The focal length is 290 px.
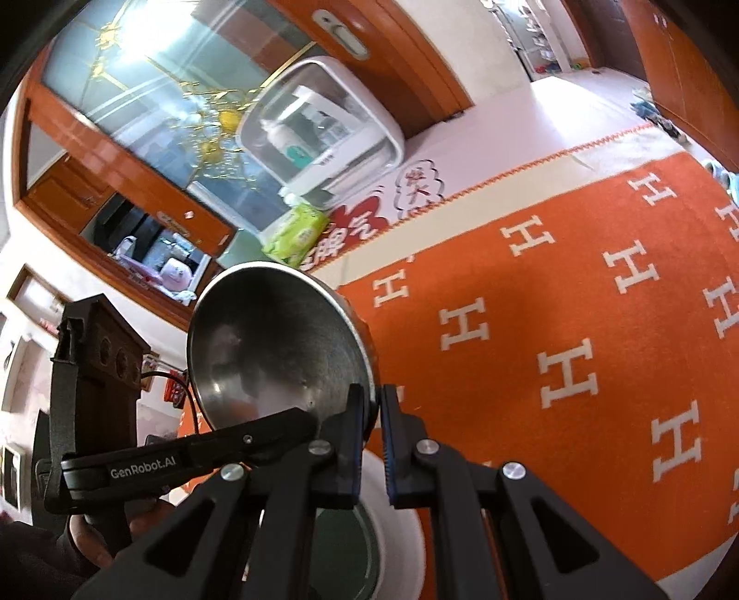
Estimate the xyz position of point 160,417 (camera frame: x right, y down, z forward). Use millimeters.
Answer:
(-1374, 647, 1387)

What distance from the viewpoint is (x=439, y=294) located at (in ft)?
0.943

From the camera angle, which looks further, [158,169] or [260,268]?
[158,169]

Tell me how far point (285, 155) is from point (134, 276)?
1238mm

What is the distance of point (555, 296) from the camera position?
0.202 m

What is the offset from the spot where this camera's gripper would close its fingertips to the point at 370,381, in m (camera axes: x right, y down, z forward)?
(-0.001, -0.010, -0.014)

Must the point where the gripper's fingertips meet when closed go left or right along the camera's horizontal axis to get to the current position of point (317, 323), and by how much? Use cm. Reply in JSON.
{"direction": "left", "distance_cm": 2.8}

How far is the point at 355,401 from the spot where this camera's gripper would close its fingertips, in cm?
2.6

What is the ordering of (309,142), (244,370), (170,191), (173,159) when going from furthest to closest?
(170,191), (173,159), (309,142), (244,370)

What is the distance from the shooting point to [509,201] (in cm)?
28.1

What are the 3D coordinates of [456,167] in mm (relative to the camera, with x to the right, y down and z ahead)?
(134, -235, 381)

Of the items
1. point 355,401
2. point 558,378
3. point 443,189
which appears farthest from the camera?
point 443,189

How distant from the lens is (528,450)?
16.3 cm

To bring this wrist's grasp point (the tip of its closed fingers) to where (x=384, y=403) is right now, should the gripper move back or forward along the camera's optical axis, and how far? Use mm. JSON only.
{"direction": "back", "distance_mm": 24}

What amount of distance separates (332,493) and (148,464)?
74 millimetres

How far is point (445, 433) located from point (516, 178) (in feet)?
1.004

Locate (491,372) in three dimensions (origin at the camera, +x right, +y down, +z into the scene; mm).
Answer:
(99, 44, 213)

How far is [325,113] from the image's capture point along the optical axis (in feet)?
1.372

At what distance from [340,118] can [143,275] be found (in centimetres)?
140.7

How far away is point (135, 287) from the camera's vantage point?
1088 mm

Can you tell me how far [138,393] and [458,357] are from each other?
0.266 m

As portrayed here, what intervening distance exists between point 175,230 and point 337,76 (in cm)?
84.5

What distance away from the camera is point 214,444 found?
10.3 centimetres

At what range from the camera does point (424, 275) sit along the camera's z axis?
0.314 metres

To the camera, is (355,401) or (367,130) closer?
(355,401)

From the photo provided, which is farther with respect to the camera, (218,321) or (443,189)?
(443,189)

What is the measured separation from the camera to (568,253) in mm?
209
